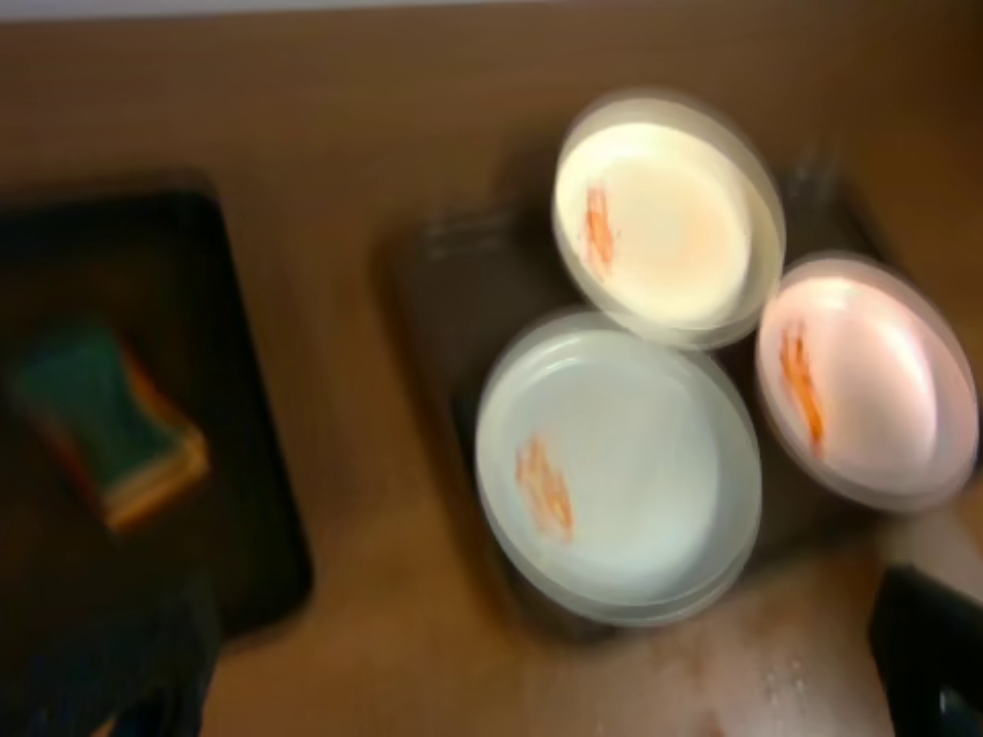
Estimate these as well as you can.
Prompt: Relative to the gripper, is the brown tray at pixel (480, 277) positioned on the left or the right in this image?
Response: left

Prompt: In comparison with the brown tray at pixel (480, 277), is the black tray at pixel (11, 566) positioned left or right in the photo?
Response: left

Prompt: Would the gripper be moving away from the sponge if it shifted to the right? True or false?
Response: true

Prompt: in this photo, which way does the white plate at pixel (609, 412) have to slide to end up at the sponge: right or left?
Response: left

